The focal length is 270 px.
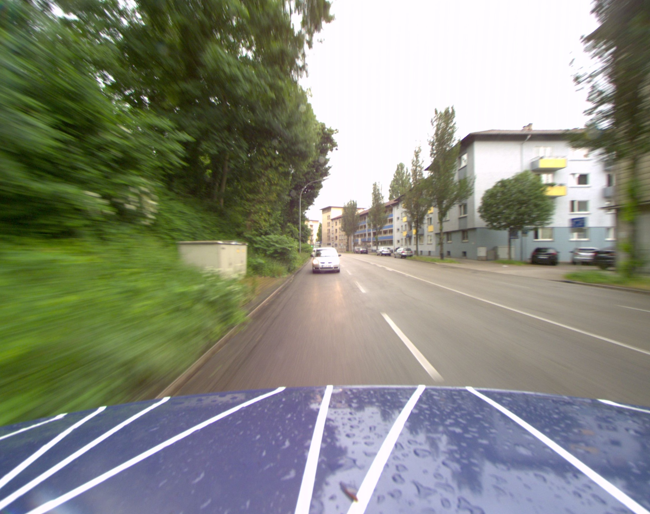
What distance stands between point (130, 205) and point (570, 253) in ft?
117

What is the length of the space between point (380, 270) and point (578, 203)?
92.3 feet

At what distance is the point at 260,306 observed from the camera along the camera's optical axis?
7485 mm

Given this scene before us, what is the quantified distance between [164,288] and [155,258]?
172cm

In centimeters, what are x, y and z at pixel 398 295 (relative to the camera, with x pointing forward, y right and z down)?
(836, 228, 118)

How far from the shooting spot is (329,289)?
10.0m

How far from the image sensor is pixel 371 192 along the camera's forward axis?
184 ft

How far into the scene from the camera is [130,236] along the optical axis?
760cm

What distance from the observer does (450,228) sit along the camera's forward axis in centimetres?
3307

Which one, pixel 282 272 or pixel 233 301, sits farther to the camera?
pixel 282 272

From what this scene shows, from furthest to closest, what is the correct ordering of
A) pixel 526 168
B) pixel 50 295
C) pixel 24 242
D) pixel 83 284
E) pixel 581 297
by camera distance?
pixel 526 168
pixel 581 297
pixel 24 242
pixel 83 284
pixel 50 295

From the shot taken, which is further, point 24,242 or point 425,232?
point 425,232

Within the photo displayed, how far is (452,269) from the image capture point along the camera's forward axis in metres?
16.6

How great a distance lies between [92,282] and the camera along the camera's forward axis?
4532mm

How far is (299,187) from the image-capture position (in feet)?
109

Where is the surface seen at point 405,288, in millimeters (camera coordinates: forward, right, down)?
(9714, 2910, 1119)

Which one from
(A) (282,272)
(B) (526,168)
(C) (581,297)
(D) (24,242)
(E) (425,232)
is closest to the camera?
(D) (24,242)

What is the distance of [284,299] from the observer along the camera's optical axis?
29.8 ft

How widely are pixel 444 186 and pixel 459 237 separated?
847 centimetres

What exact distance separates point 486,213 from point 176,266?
1023 inches

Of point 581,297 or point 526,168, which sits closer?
point 581,297

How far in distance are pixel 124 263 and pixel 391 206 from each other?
66.8 m

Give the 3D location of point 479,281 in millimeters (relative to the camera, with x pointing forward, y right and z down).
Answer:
(11088, 6381, 997)
